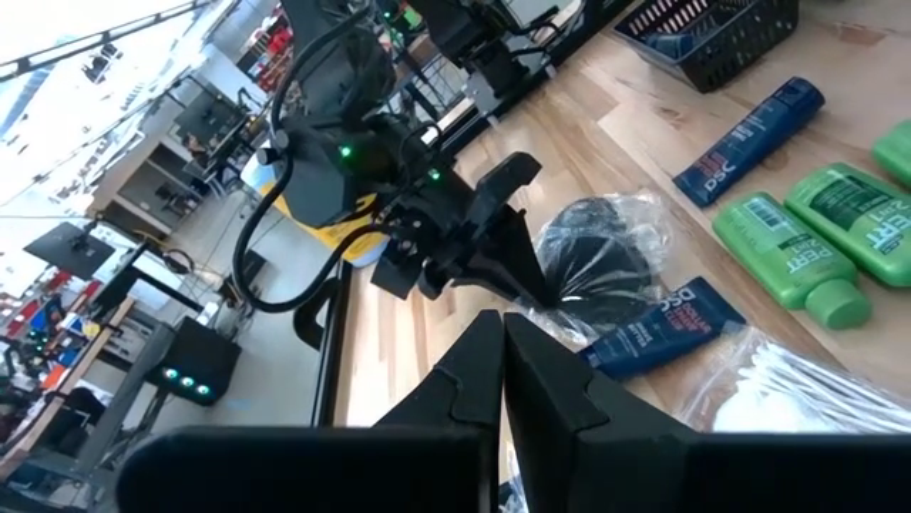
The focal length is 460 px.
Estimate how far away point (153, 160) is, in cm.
497.1
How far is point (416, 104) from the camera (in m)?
2.67
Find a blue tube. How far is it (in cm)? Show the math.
Pixel: (783, 114)
Endpoints: (737, 125), (764, 158)
Span in the image = √((764 - 737)² + (158 - 125)²) = 43 px
True span ≈ 3.1 cm
Distance = focal length × true span / span in the image = 460 × 3.1 / 43 = 33.2 cm
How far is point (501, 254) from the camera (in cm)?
35.3
